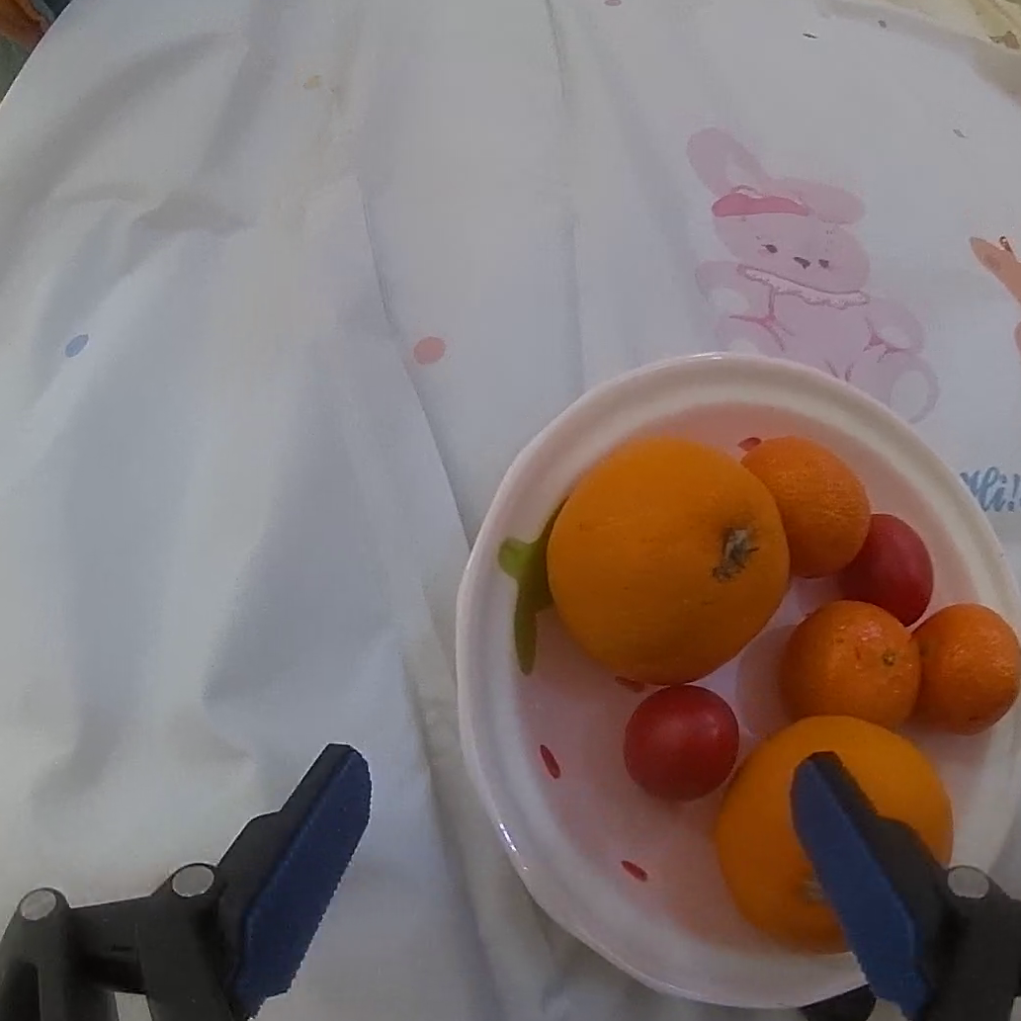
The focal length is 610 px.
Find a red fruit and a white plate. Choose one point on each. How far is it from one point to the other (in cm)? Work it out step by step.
Red fruit: at (682, 741), depth ~ 14.9 cm
White plate: at (507, 593), depth ~ 15.1 cm
Offset in the image plane ~ 5.8 cm
Depth offset = 15.1 - 14.9 = 0.2 cm
Distance = sqrt(offset in the image plane**2 + depth offset**2) = sqrt(5.8**2 + 0.2**2) = 5.8 cm
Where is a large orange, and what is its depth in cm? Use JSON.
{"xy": [767, 833], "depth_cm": 12.6}
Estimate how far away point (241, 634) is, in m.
0.14
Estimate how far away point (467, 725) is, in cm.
13.7
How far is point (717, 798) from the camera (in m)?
0.16
